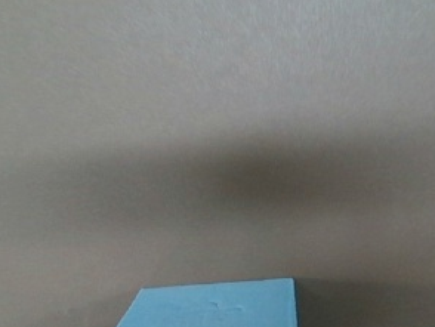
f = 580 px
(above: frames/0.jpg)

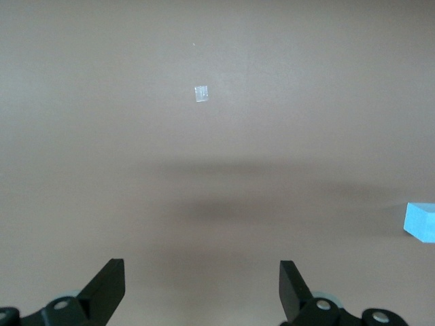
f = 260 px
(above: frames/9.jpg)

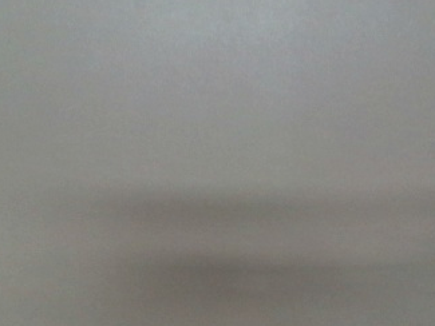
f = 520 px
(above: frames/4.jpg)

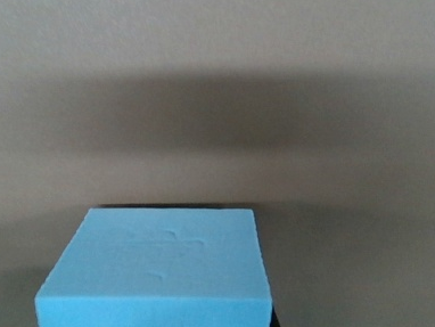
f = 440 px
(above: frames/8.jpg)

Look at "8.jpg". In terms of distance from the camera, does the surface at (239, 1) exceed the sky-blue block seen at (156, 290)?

yes

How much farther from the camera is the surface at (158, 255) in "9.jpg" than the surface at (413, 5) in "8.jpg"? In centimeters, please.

44.4cm

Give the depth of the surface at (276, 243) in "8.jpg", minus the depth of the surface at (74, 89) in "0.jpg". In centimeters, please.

-3.3cm

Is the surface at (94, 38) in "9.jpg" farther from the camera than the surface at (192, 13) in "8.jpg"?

yes

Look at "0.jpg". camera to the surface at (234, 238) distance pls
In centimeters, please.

about 22.3cm

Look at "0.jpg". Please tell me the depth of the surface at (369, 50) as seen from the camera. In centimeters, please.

about 20.4cm

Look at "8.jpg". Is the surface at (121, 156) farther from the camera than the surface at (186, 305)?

yes

